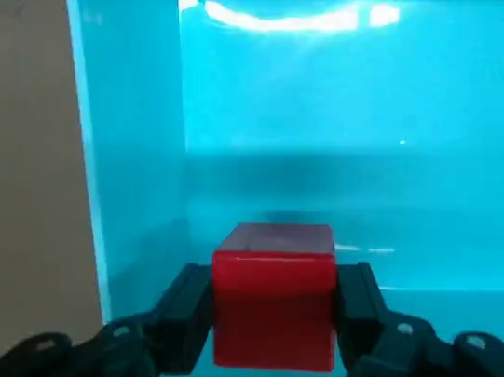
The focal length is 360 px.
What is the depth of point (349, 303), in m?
0.111
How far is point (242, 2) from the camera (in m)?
0.225
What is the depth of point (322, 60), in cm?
23.4
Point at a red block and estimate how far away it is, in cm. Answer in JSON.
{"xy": [274, 270], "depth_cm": 12.4}
